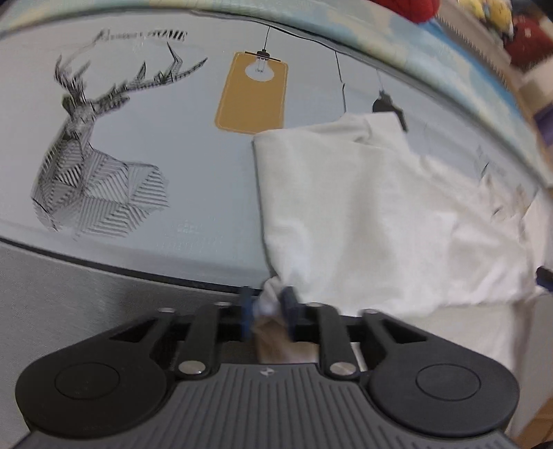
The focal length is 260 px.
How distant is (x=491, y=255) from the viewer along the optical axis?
232mm

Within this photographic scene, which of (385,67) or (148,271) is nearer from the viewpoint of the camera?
(148,271)

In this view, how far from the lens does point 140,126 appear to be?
16.8 cm

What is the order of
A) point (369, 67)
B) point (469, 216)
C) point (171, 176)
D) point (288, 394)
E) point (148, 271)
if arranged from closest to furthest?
1. point (288, 394)
2. point (148, 271)
3. point (171, 176)
4. point (469, 216)
5. point (369, 67)

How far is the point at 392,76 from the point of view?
28.6 cm

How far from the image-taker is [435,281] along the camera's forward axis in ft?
0.601

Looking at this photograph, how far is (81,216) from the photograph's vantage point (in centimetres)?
14.0

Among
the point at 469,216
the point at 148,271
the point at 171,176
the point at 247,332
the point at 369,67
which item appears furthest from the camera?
the point at 369,67

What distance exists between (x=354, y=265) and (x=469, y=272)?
168 millimetres

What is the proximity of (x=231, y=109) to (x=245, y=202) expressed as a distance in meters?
0.084

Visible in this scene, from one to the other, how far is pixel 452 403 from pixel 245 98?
0.232m

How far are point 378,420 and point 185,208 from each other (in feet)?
0.509

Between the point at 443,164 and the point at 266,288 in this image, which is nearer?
the point at 266,288

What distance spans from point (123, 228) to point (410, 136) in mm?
297

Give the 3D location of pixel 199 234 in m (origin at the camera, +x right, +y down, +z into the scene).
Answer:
(-0.045, 0.002, 0.160)

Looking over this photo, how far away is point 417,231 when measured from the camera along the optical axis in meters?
0.183

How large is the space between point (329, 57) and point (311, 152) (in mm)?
177

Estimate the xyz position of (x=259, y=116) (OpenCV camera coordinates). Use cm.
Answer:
(-0.9, -9.5, 19.8)

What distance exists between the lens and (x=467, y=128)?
320mm

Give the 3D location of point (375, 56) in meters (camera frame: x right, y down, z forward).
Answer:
(0.154, -0.256, 0.290)

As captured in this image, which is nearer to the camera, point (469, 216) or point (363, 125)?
point (363, 125)

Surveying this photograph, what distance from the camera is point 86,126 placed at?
15.5 cm

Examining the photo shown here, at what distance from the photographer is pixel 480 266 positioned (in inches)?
8.71
